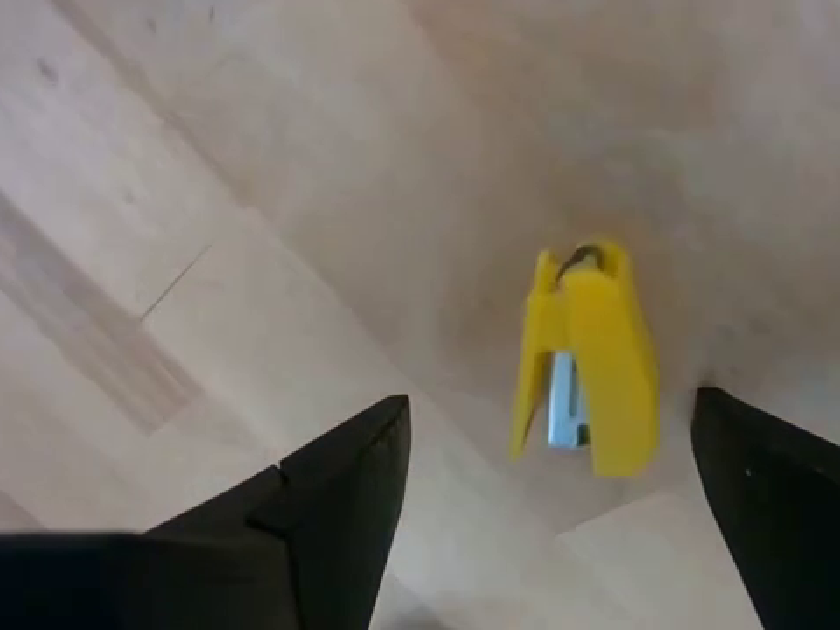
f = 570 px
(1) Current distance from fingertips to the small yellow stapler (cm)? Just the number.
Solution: 2.6
